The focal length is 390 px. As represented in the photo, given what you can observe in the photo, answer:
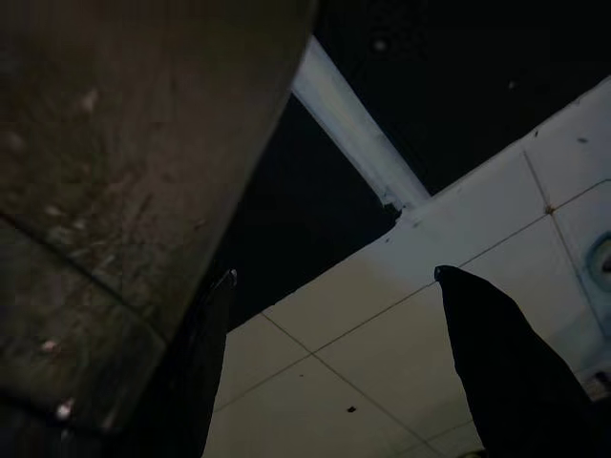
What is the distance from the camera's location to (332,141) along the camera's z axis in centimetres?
60.6

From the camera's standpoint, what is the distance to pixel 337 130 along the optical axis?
23.51 inches

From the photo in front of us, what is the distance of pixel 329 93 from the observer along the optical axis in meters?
0.561

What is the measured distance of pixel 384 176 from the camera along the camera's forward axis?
2.176ft

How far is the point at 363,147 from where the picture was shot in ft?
2.048

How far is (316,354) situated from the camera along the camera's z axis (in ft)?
2.927

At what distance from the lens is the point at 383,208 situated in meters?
0.703

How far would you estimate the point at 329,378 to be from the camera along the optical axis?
94.6cm
